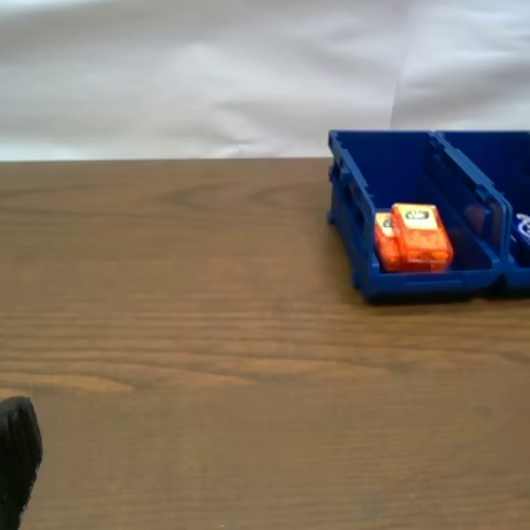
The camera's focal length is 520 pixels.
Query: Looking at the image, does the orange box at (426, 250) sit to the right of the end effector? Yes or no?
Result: yes
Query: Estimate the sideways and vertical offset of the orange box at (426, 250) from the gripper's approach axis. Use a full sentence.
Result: To center the orange box at (426, 250) on the tool axis, the gripper moves 9.1 centimetres to the right and 10.1 centimetres down.
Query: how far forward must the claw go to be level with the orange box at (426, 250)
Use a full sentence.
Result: The gripper's remaining advance to be level with the orange box at (426, 250) is 27.4 centimetres.
